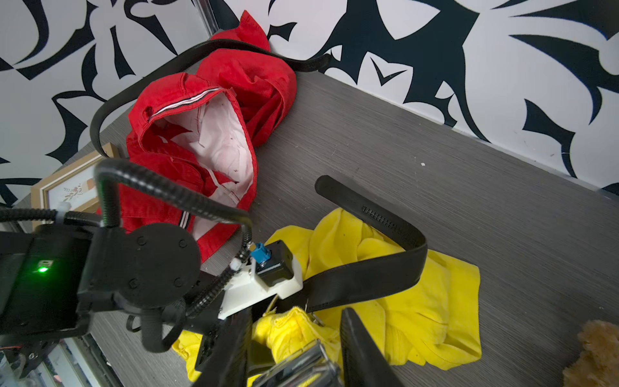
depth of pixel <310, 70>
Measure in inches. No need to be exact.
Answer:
23
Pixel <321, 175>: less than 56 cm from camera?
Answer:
Yes.
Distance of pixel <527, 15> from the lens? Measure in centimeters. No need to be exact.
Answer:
30
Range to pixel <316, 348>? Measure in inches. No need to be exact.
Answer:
3
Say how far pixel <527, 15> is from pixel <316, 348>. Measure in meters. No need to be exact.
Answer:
0.48
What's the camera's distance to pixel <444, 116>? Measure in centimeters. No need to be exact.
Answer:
47
